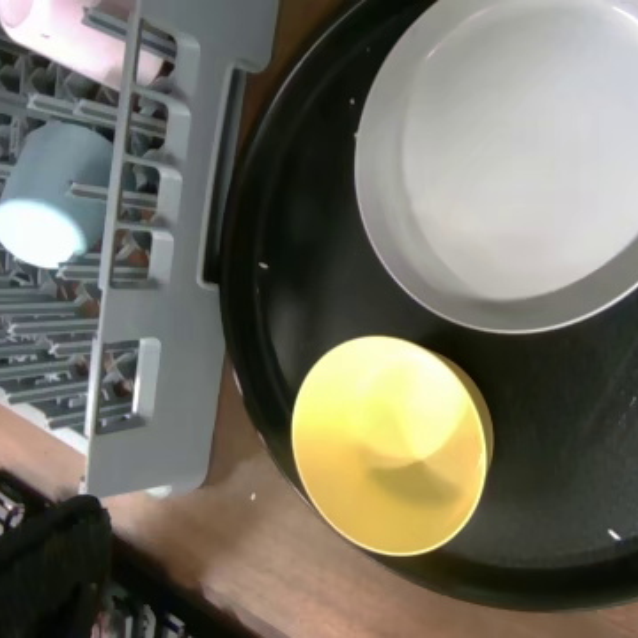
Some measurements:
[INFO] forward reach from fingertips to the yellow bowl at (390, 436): 225 millimeters
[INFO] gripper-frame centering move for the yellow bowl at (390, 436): 6 millimeters to the right / 146 millimeters down
